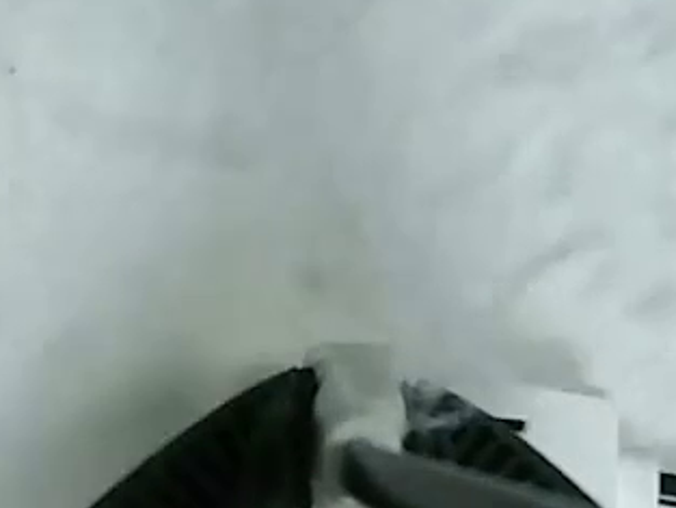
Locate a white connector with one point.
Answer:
(573, 424)

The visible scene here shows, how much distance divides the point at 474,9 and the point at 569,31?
0.020m

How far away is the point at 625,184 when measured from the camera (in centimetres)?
18.3

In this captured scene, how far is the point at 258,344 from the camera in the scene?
17.9 cm

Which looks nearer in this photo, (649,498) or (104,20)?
(649,498)

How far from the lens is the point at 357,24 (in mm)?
201

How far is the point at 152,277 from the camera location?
0.184 metres

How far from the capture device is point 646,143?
0.610 feet

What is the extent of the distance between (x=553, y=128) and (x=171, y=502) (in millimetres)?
113

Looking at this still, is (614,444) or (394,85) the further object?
(394,85)

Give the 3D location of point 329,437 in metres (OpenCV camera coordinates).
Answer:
(-0.001, 0.023, 0.124)

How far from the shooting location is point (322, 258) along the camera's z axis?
0.183 meters

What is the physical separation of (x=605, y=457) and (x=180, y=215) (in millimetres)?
90

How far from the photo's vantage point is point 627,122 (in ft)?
0.617

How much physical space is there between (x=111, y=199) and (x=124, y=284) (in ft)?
0.058

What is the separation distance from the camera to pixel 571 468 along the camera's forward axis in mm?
164

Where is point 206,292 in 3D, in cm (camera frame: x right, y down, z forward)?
(-2.4, 0.7, 18.3)

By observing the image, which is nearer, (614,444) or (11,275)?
(614,444)
